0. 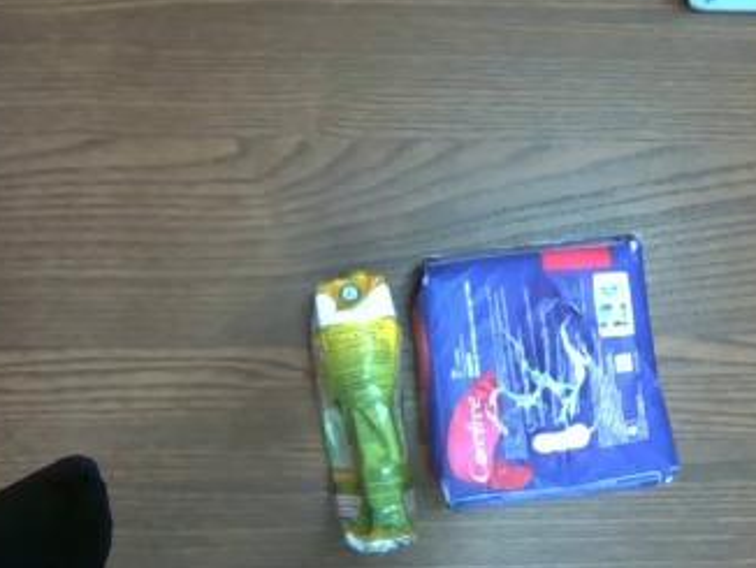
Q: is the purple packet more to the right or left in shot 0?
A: right
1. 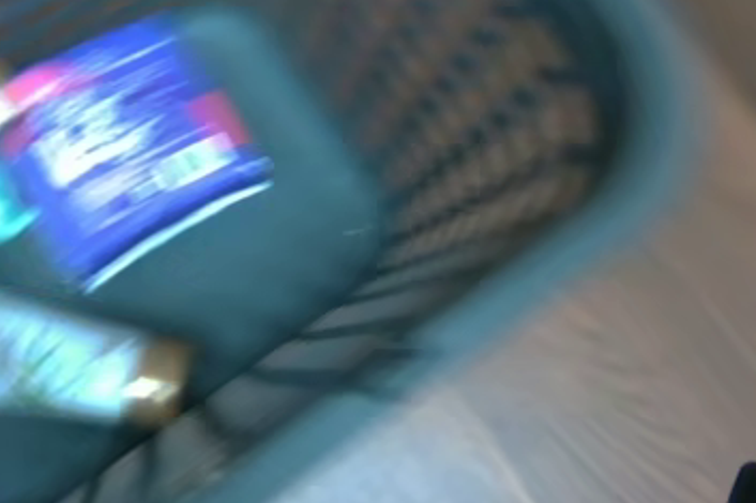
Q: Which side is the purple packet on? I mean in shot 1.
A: left
